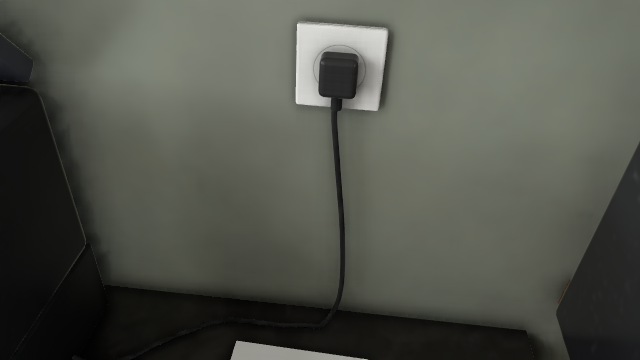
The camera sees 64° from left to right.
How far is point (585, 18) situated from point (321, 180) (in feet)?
0.990

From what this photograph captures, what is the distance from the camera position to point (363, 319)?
70.0 cm

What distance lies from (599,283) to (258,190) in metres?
0.358

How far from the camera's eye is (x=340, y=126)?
538 mm

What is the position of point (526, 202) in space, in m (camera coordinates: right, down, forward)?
(0.230, 0.025, 0.573)

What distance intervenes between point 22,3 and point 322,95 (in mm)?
301

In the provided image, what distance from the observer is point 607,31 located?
1.487 feet

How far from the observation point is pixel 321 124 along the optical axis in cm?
53.9

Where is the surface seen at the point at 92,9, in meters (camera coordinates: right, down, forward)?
(-0.216, -0.162, 0.488)

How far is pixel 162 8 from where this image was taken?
18.93 inches

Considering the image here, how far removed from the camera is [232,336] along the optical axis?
669 mm

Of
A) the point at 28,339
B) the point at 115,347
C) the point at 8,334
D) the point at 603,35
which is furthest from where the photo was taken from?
the point at 115,347

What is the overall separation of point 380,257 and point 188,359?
0.271m

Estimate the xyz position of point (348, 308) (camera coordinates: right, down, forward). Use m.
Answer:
(0.039, 0.178, 0.710)

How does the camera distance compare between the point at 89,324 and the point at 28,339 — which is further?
the point at 89,324

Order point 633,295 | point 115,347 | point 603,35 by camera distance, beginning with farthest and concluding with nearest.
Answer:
point 115,347 > point 603,35 > point 633,295

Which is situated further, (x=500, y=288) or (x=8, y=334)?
(x=500, y=288)

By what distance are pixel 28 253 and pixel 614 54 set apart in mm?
588

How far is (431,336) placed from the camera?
683mm

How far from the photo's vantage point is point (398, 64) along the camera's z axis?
49.1 cm

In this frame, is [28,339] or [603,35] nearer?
[603,35]

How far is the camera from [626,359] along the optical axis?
388mm

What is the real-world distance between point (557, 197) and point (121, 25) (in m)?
0.488
